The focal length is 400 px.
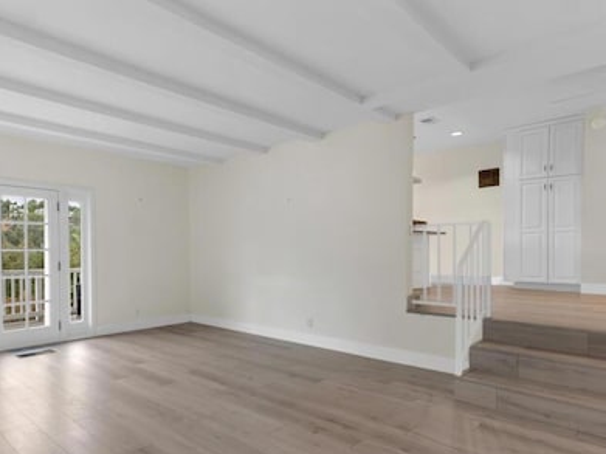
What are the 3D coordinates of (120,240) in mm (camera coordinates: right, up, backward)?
(-2755, -212, -5628)

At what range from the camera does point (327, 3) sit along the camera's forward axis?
8.42ft

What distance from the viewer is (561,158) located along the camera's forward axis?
21.0ft

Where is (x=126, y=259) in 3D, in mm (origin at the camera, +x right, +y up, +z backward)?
(-2694, -497, -5692)

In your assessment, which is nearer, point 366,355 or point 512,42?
point 512,42

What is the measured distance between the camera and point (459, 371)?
11.6 feet

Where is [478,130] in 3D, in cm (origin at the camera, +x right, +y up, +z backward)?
(252, 140, -671)

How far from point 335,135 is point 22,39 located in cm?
351

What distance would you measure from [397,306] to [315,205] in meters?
1.60

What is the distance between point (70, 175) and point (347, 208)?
370cm

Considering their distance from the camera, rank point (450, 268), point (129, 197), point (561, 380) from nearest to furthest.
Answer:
point (561, 380) → point (129, 197) → point (450, 268)

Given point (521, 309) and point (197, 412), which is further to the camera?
point (521, 309)

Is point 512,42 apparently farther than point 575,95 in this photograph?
No

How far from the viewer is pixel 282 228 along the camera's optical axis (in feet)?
18.3

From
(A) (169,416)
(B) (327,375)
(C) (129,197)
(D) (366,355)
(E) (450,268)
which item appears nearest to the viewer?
(A) (169,416)

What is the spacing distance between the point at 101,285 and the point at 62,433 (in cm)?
330

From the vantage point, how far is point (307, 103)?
4097 millimetres

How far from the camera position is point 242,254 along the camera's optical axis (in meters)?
5.98

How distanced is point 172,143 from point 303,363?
10.4ft

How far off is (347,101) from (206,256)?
11.6 feet

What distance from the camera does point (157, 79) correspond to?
10.5 ft

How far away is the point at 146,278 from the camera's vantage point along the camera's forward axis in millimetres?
5953

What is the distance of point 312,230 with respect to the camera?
5279 mm
